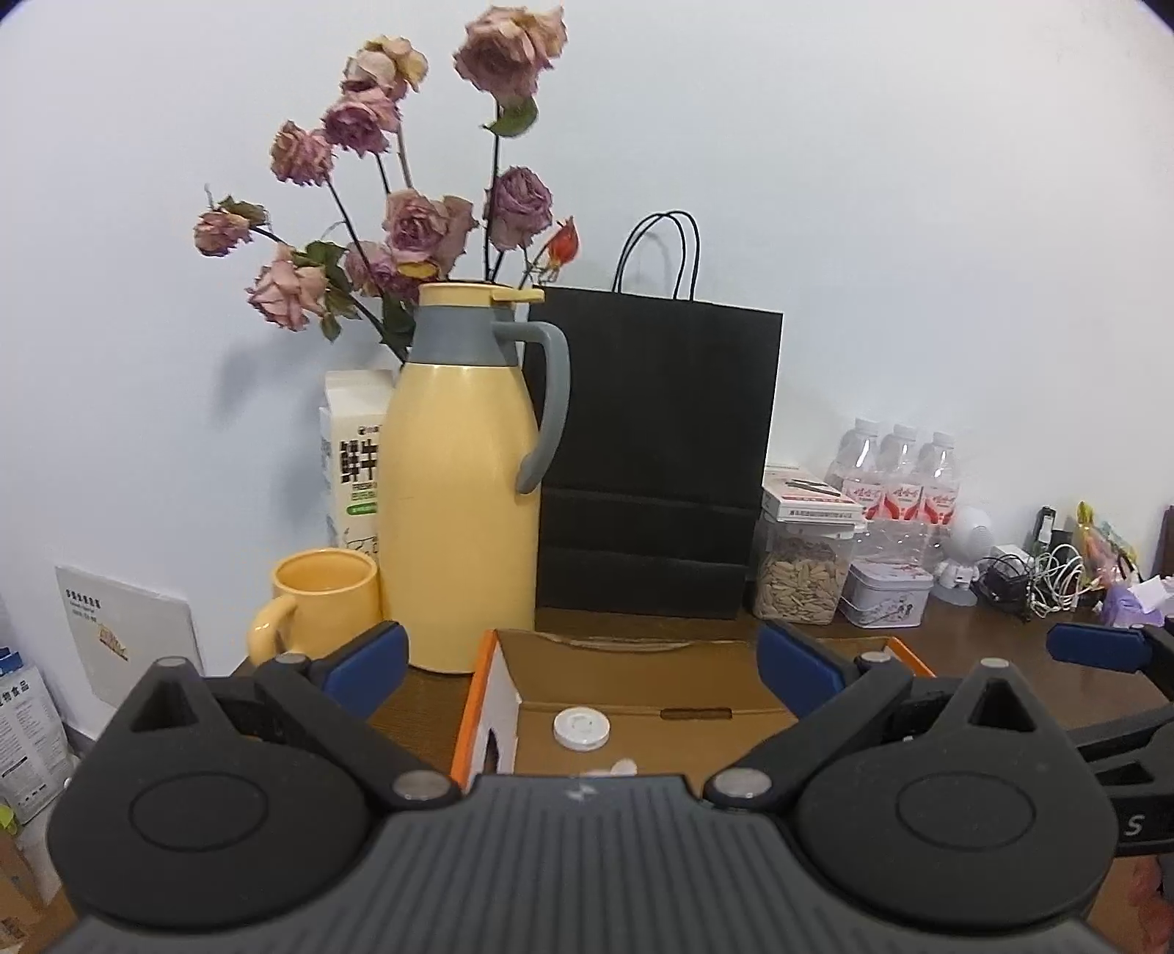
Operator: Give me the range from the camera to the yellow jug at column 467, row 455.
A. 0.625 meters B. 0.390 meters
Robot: B
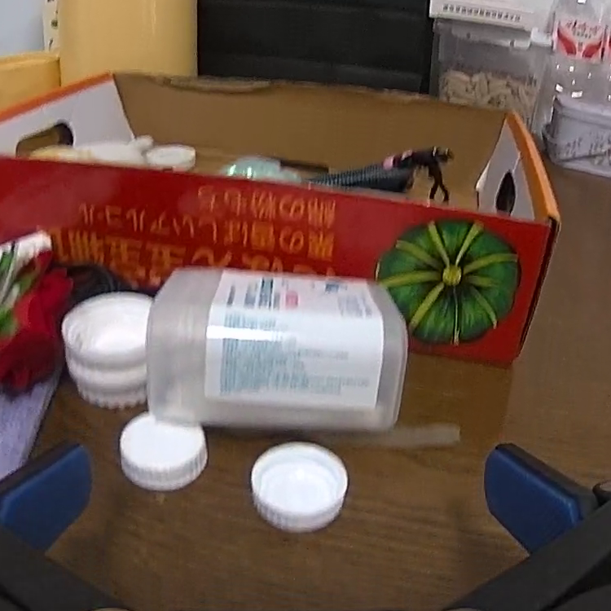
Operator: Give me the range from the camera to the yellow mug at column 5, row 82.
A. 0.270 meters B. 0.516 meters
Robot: B
